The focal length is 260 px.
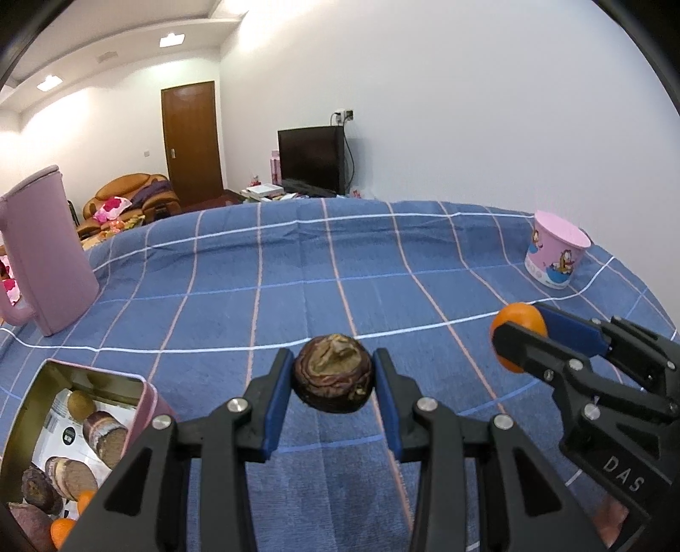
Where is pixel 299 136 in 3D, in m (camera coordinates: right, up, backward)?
(-0.233, 1.090, -1.600)

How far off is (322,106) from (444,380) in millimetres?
1924

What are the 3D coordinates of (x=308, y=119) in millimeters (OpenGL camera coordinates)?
(-189, 1325, -1702)

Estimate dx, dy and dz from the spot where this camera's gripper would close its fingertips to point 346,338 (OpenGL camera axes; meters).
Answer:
(0.006, 0.013, 0.017)

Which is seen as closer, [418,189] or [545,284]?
[545,284]

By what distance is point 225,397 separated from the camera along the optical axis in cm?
16.5

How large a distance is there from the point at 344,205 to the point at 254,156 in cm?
294.8

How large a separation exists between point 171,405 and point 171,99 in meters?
4.50

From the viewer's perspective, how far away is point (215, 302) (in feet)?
0.85

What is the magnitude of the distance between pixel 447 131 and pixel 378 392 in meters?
1.24

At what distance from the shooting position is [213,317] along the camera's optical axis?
238 millimetres

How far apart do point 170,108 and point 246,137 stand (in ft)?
5.38

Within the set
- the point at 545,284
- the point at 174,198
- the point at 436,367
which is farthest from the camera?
the point at 174,198

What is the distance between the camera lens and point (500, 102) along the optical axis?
0.67 m

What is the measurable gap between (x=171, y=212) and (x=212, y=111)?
1.99 metres

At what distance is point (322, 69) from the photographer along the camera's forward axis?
4.399 ft

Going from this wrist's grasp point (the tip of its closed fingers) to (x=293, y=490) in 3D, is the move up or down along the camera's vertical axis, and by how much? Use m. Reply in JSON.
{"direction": "down", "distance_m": 0.078}

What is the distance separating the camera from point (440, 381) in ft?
0.58

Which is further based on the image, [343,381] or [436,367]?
[436,367]

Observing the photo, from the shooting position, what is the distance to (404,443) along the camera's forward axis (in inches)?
2.60

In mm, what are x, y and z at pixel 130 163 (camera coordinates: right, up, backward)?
(-3008, 1886, -2640)

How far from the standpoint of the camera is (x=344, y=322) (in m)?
0.23

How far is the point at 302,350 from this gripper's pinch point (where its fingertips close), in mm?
22

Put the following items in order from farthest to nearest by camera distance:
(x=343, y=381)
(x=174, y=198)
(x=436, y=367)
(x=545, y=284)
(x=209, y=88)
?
(x=209, y=88) > (x=174, y=198) > (x=545, y=284) > (x=436, y=367) > (x=343, y=381)

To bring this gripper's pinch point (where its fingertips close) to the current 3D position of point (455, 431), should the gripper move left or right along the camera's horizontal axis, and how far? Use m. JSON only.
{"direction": "right", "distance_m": 0.037}

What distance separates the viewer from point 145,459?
4.9 centimetres

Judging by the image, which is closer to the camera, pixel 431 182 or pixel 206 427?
pixel 206 427
